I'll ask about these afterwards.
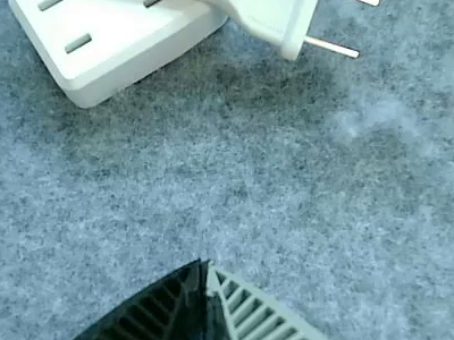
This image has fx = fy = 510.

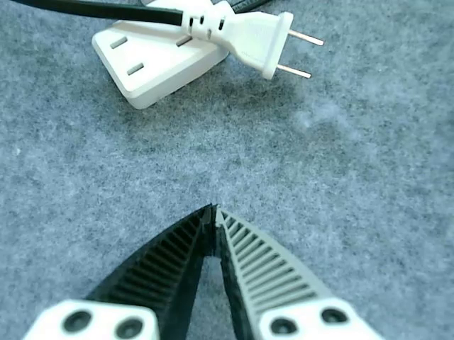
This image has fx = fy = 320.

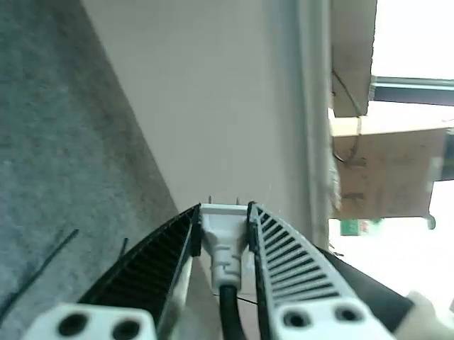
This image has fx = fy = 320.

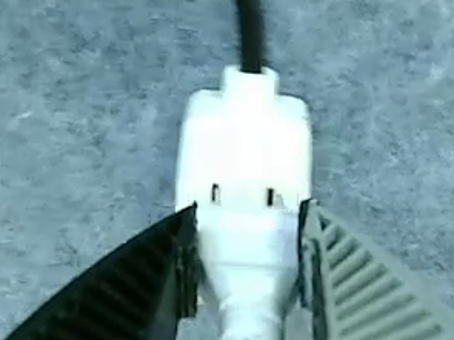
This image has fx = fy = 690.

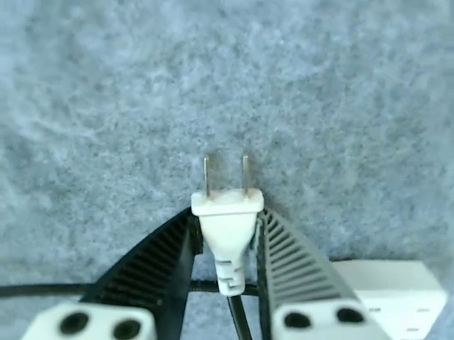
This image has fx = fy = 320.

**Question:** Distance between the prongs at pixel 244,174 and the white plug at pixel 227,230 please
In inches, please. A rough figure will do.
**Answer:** 1 inch

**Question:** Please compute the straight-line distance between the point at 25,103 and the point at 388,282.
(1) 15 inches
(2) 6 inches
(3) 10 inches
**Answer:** 2

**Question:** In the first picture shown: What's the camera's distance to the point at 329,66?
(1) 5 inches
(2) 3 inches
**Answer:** 1

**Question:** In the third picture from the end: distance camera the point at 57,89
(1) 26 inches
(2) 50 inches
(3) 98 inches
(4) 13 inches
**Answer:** 4

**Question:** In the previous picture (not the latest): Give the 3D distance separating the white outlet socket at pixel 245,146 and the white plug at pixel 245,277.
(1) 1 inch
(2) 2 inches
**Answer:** 1

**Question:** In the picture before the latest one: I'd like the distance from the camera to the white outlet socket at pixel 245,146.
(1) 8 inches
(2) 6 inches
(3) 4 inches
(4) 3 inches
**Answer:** 2

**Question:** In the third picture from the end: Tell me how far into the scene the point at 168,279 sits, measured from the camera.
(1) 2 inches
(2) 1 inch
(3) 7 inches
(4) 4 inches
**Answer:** 4

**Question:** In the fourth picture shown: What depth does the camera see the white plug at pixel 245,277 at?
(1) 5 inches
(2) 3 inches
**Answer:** 1

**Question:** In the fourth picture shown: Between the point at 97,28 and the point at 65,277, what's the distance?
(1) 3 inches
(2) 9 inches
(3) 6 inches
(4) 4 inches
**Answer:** 1

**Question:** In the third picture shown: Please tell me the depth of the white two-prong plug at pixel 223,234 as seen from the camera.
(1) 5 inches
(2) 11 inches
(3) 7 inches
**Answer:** 1

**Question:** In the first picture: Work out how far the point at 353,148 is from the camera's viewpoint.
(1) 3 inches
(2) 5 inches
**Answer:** 2

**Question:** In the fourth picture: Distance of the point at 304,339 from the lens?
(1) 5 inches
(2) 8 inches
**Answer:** 2

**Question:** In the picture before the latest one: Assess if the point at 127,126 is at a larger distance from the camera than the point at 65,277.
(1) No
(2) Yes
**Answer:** 1

